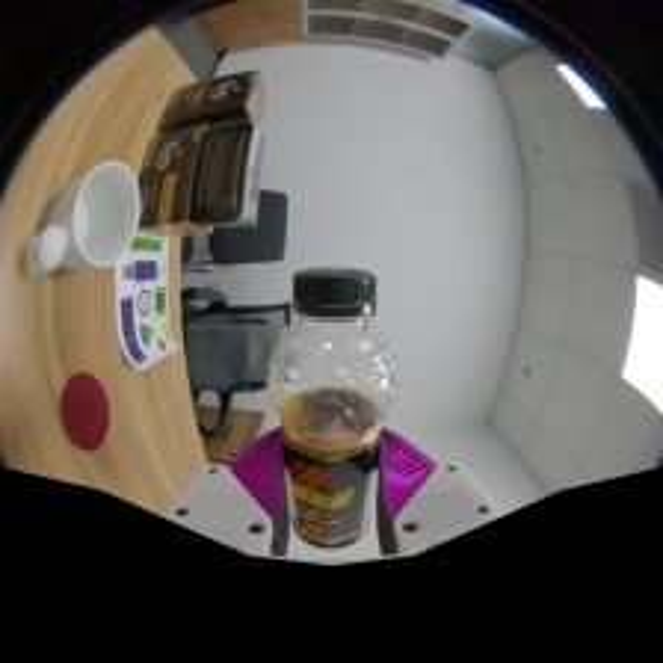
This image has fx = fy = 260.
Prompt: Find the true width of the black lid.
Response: 1.7 centimetres or so.

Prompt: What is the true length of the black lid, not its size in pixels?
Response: About 3.1 centimetres, I think.

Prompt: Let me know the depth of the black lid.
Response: It's roughly 9.4 centimetres from the lens.

